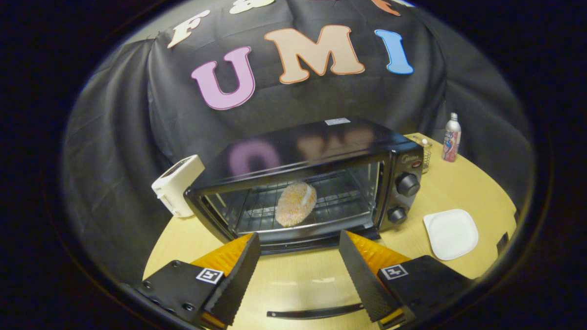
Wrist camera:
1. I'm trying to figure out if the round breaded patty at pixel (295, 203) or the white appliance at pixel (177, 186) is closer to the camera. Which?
the round breaded patty
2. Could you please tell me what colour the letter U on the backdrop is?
The letter U is light purple.
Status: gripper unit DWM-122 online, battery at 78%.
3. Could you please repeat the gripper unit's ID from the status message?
It's DWM-122.
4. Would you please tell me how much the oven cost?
Sorry, the photo can't tell me.
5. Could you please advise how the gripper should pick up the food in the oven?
Please grasp it gently by its sides, keeping the jaws clear of the oven's walls and rack.
